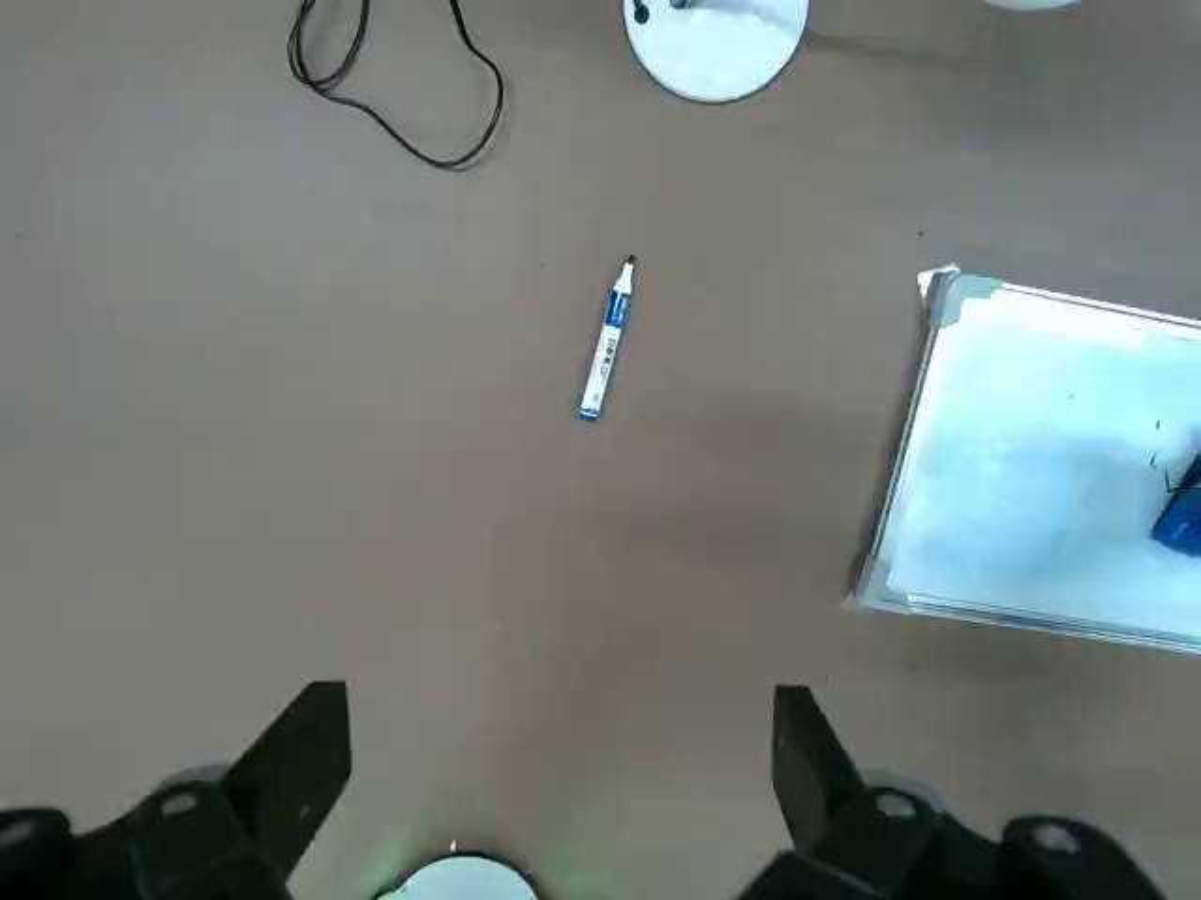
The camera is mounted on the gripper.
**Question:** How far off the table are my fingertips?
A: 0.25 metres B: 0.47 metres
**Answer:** B

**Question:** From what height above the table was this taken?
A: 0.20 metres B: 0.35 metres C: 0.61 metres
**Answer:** C

